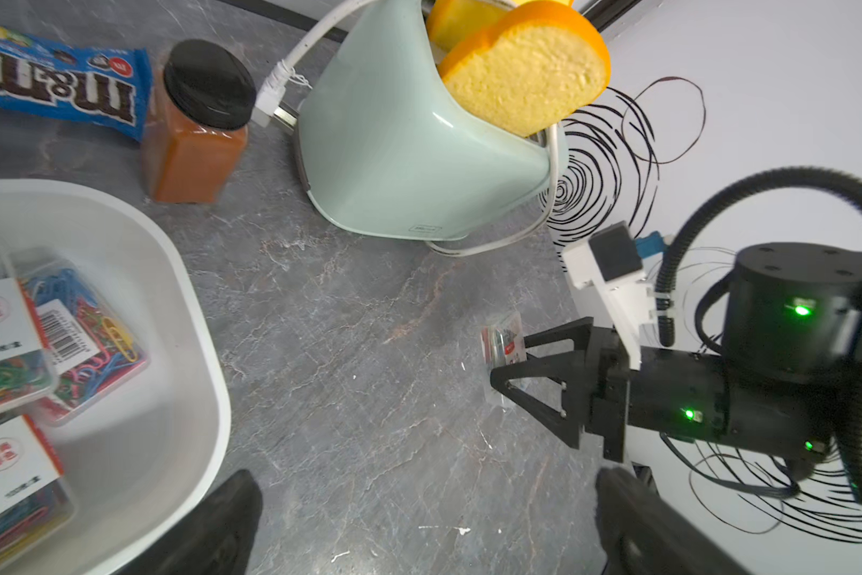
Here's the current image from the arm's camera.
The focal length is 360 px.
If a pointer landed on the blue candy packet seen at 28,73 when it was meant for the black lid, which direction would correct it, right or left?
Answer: Right.
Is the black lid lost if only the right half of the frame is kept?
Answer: Yes.
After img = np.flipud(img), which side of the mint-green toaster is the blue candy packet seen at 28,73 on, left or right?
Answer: Left.
